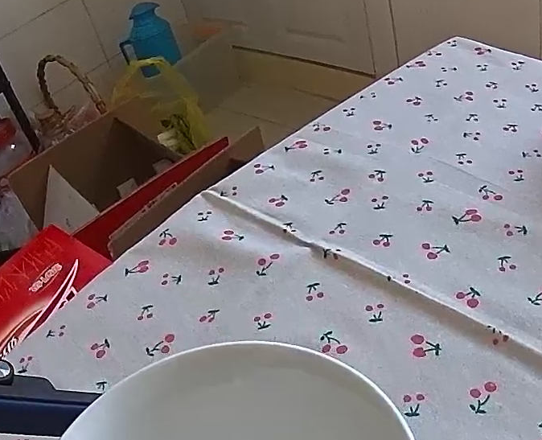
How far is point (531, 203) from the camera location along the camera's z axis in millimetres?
359

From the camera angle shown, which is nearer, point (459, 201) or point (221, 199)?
point (459, 201)

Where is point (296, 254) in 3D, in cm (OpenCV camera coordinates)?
(1.5, 2.1, 36.5)

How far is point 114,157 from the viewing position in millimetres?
1149

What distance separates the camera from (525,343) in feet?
0.92

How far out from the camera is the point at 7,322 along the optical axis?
618 mm

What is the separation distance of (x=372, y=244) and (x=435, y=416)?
0.12m

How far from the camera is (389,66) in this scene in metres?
1.45

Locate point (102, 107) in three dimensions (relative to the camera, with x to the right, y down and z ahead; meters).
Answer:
(-0.408, -0.289, 1.421)

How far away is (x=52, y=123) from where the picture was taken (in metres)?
1.30

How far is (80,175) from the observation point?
1.12 metres

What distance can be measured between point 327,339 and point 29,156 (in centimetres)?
129.7

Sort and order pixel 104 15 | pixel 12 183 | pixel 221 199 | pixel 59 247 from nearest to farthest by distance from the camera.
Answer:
pixel 221 199
pixel 59 247
pixel 12 183
pixel 104 15

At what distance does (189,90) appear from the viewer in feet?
4.50

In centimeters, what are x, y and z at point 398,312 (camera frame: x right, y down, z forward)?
(6.8, 4.9, 31.4)

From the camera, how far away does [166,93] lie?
54.77 inches

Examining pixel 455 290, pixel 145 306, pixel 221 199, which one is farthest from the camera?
pixel 221 199

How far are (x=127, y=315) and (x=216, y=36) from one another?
5.044 ft

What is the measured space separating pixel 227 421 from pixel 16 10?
1742 millimetres

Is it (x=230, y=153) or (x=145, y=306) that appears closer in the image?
(x=145, y=306)

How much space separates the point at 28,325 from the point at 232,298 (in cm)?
34.7

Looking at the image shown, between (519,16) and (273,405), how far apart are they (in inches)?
45.05
